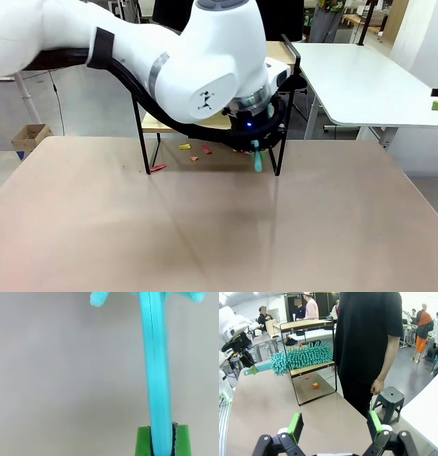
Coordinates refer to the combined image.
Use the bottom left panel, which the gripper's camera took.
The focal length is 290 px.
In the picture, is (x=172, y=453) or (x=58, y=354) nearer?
(x=172, y=453)

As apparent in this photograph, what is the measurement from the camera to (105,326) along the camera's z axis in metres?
0.33

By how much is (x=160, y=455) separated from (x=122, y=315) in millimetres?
228

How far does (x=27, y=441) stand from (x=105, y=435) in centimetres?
9.5

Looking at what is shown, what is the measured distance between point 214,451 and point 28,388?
24.5 cm

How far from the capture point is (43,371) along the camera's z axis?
32.7 cm

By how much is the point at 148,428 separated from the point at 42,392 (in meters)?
0.22

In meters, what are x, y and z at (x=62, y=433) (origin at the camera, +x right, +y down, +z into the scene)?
(-0.057, 0.071, 0.334)

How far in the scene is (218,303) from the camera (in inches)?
13.06

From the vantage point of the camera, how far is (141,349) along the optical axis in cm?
33.1

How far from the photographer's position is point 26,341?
323 millimetres

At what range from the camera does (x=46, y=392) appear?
0.33 metres

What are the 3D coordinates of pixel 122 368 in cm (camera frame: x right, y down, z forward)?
(1.5, -0.6, 33.2)

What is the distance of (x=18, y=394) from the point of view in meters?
0.33

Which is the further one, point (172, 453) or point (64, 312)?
point (64, 312)

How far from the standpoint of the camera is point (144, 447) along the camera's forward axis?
0.413 feet

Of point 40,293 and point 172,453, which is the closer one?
point 172,453

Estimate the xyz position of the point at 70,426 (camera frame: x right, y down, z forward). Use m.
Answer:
(-0.046, 0.062, 0.334)

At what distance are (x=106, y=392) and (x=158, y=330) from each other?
8.34 inches

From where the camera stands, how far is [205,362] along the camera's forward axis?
33.7 cm

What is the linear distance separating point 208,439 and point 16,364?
253 mm
